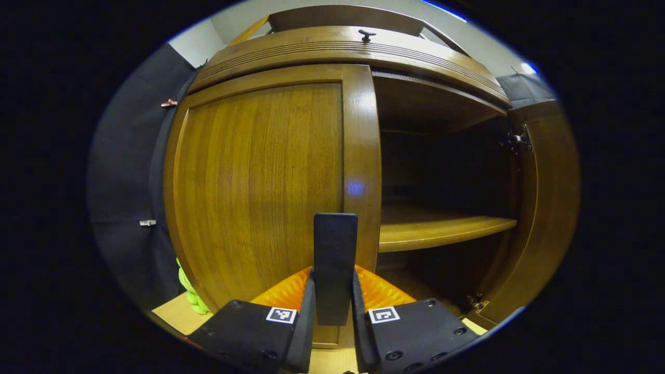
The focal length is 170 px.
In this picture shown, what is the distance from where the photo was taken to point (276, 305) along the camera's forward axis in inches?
2.96

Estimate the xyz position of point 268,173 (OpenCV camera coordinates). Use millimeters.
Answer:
(-60, -18, 151)

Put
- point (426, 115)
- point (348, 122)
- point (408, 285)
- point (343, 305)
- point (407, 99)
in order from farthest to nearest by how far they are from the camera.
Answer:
point (408, 285) → point (426, 115) → point (407, 99) → point (348, 122) → point (343, 305)

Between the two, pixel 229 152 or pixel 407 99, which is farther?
pixel 407 99

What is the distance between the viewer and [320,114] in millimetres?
145

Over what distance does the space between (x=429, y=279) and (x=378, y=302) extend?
1.686 ft

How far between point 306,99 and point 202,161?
5.57 inches

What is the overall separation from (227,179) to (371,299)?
0.176 meters

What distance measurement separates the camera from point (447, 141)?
14.42 inches

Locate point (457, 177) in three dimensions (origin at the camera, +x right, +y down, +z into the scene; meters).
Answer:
(0.322, -0.034, 0.335)

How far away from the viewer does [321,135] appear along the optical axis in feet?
0.484

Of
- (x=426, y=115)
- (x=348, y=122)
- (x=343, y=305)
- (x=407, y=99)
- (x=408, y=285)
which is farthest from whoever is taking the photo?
(x=408, y=285)

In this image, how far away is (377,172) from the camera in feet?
0.476

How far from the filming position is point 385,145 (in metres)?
0.502

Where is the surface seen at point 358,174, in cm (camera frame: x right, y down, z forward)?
(2.4, -1.5, 14.5)

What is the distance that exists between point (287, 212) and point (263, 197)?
29 millimetres

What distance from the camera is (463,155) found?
302 mm

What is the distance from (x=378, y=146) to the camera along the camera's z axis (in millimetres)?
144

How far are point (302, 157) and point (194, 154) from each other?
143 millimetres

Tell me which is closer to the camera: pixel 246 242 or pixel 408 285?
pixel 246 242

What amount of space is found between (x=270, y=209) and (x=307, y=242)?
51mm

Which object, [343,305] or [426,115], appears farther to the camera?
[426,115]

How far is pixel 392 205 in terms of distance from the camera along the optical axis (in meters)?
0.472
